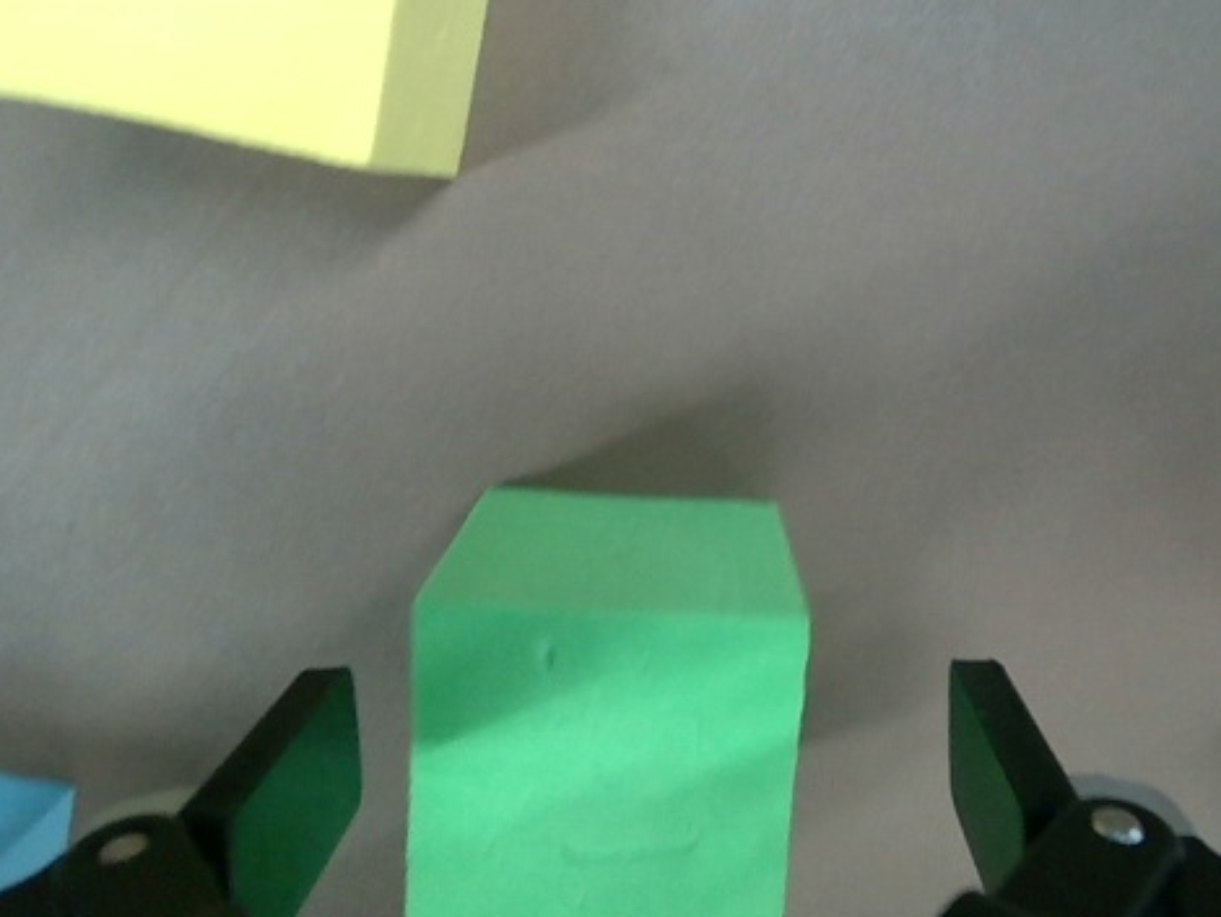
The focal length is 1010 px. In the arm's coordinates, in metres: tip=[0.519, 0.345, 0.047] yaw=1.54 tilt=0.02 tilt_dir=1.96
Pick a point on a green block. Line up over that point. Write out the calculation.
Green block: at (606, 642)
Where the gripper would land: (654, 681)
Error right in the image ~ -0.007 m
Error up in the image ~ 0.011 m
Image right, in the arm's axes = (cos(yaw), sin(yaw)) = (cos(1.54), sin(1.54)) = (0.031, 1.000)
Image up, in the arm's axes = (-sin(yaw), cos(yaw)) = (-1.000, 0.031)
Move = error right * image right + error up * image up = -0.007 * (0.031, 1.000) + 0.011 * (-1.000, 0.031) = (-0.011, -0.007) m
New position = tip + move = (0.519, 0.345) + (-0.011, -0.007) = (0.508, 0.338) m
Distance to move = sqrt((-0.011)**2 + (-0.007)**2) = 0.013 m
Lined up before moving (within 0.02 m)? 0.013 < 0.02, so yes
